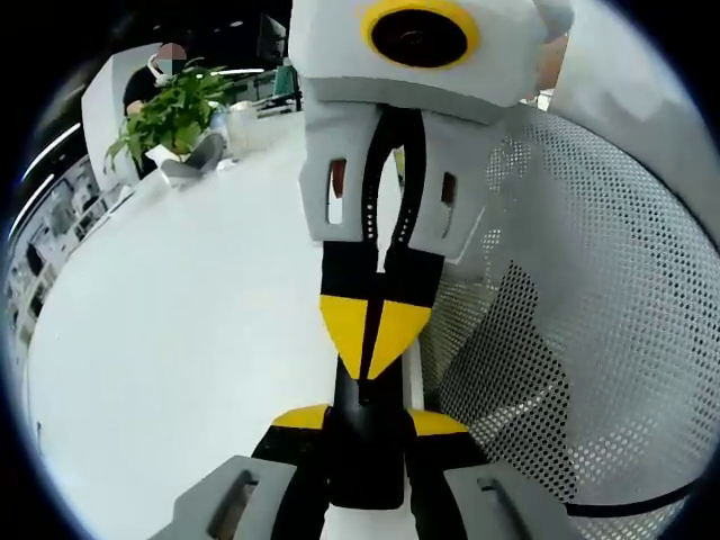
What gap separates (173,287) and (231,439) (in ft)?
0.57

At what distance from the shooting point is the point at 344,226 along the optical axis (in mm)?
88

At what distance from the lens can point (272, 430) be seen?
7.2cm

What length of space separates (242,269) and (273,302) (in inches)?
2.29

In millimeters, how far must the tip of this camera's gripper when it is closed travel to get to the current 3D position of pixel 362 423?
25

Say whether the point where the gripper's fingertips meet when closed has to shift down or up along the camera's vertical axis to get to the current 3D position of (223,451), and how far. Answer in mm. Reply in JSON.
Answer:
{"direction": "down", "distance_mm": 49}

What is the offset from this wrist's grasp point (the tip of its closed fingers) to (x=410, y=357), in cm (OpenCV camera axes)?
(2.7, -0.8, 2.4)

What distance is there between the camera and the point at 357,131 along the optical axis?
0.08 m

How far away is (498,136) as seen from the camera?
7.1 centimetres

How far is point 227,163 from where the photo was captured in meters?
0.40

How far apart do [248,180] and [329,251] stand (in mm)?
370

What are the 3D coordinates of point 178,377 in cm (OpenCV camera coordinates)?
(-14.8, 6.6, 12.8)

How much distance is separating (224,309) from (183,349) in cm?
5.0

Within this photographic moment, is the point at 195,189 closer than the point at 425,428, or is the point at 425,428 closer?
the point at 425,428

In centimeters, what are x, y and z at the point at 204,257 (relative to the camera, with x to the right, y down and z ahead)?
(-18.7, -3.8, 21.4)

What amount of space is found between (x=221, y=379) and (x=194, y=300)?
0.09 m

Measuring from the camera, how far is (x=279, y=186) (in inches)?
12.37

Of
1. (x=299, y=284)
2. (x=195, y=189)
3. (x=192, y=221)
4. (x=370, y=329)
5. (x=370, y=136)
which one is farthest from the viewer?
(x=195, y=189)

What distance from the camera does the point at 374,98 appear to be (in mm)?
65

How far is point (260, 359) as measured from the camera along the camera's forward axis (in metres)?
0.14

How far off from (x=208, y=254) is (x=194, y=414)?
6.78 inches

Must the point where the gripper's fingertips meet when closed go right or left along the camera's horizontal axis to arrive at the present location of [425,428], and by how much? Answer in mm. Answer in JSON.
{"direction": "right", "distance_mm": 23}

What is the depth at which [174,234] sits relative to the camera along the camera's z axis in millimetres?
250

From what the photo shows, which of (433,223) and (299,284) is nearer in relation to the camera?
(433,223)

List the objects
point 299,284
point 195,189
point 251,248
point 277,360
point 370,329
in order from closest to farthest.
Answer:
point 370,329, point 277,360, point 299,284, point 251,248, point 195,189

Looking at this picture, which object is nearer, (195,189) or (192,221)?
(192,221)

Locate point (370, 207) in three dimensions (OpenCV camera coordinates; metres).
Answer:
(-0.001, -0.033, 0.090)
